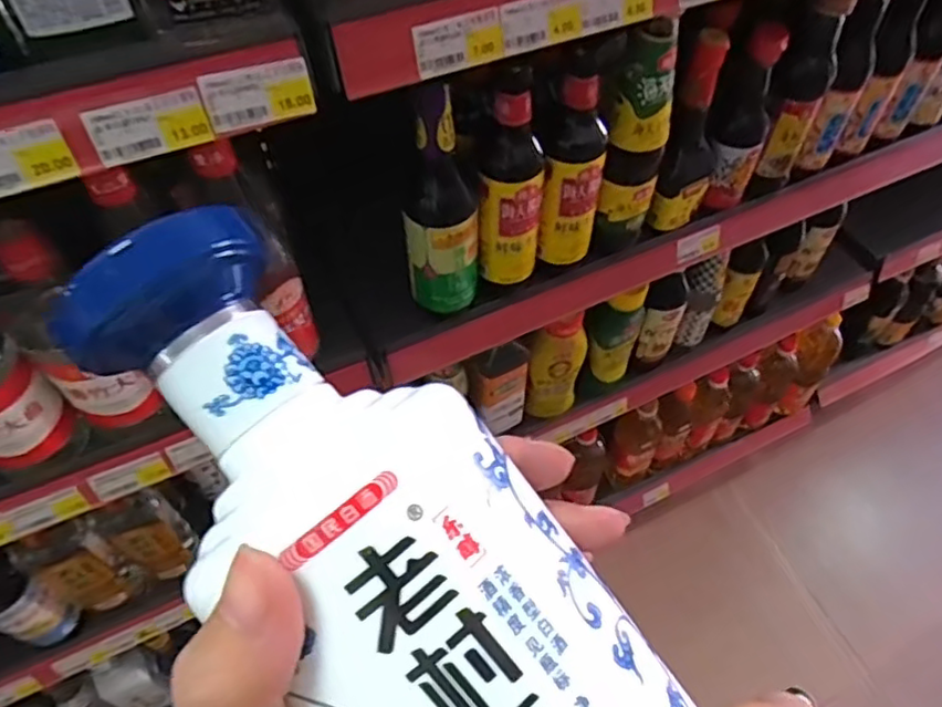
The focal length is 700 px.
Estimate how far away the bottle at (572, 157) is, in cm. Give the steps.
Opposite edges: (583, 74), (566, 266)
Real size ≈ 17.8 cm
Size in the image = √((583 - 566)² + (266 - 74)²) = 193 px
Depth = focal length × real size / size in the image = 700 × 17.8 / 193 = 64.6 cm
